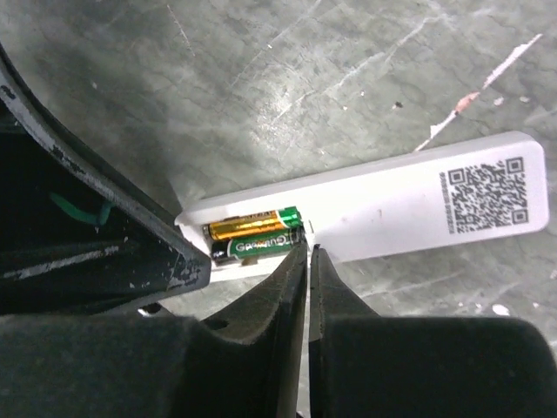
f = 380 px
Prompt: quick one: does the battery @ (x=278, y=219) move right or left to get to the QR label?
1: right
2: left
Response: 1: right

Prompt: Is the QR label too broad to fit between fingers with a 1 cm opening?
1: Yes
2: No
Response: 1: Yes

